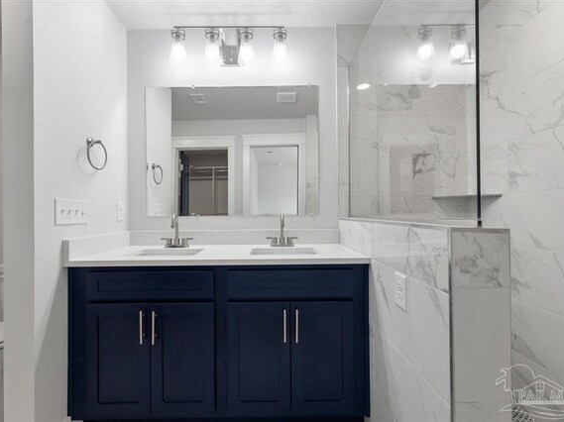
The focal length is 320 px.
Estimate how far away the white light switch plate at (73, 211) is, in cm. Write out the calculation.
Opposite edges: (54, 211), (88, 211)
Actual size ~ 16.0 cm
Size in pixels = 88 - 54 = 34 px
Distance from the camera = focal length * actual size / size in pixels = 320 * 16.0 / 34 = 150.6 cm
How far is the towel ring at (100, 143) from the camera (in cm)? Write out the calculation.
Opposite edges: (96, 139), (97, 170)
Actual size ~ 16.6 cm
Size in pixels = sqrt((97 - 96)**2 + (170 - 139)**2) = 31 px
Distance from the camera = focal length * actual size / size in pixels = 320 * 16.6 / 31 = 171.4 cm
